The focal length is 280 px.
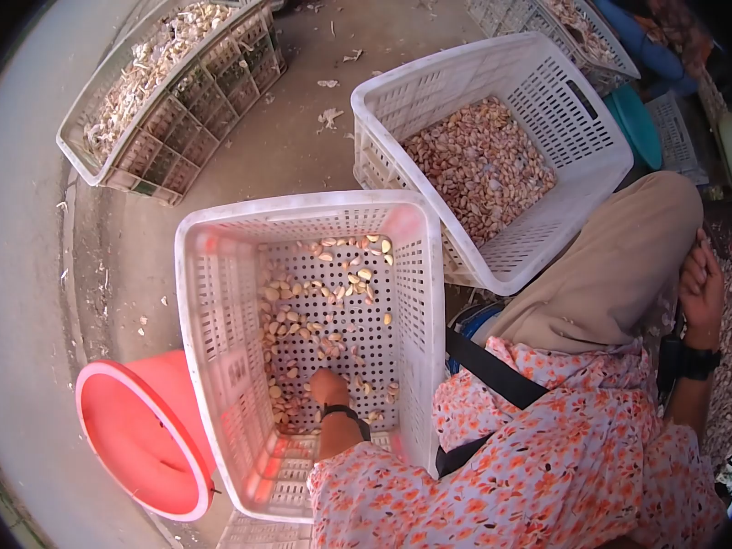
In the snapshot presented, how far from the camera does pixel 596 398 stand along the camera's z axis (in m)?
0.181

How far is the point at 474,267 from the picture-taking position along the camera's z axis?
0.350 meters

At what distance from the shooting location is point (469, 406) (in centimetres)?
27.8

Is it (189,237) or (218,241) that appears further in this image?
(218,241)

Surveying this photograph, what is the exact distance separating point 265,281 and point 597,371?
24.92 inches

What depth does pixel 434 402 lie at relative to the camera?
33.1 centimetres

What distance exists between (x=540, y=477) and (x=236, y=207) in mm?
426

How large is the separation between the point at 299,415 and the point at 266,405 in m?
0.091

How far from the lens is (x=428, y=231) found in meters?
0.344

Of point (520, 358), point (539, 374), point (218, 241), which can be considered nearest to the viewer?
point (539, 374)

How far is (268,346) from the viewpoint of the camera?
62.3 cm

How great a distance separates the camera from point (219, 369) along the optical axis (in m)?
0.393

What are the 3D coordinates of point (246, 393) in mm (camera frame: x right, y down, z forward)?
(-243, 239, 497)

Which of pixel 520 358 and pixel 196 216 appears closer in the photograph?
pixel 520 358

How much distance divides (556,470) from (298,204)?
385mm

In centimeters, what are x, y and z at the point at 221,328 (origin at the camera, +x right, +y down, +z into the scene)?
(-24.9, 9.0, 43.3)

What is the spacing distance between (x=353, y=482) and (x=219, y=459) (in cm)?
26.5

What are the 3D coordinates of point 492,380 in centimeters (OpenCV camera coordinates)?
(14.2, 11.7, 27.4)

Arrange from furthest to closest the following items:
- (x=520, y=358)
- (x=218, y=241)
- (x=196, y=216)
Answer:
1. (x=218, y=241)
2. (x=196, y=216)
3. (x=520, y=358)

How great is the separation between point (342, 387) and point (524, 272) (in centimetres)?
40.2

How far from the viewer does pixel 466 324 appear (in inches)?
22.07

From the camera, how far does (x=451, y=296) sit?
0.662m
